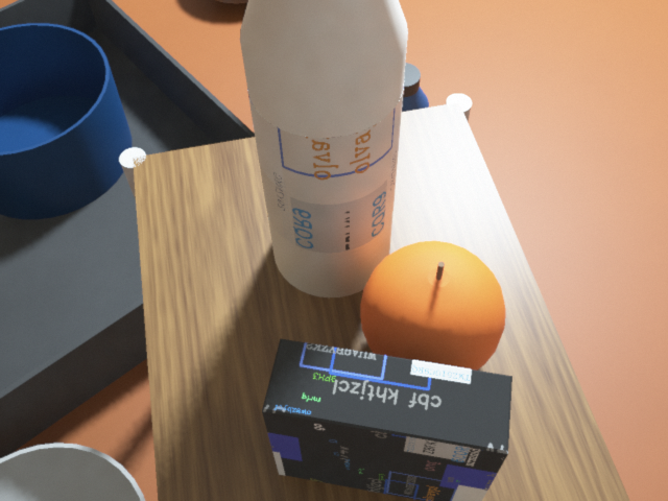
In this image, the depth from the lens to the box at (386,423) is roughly 24.4 centimetres.
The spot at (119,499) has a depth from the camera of 52.4 centimetres.
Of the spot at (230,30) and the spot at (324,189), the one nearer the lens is the spot at (324,189).
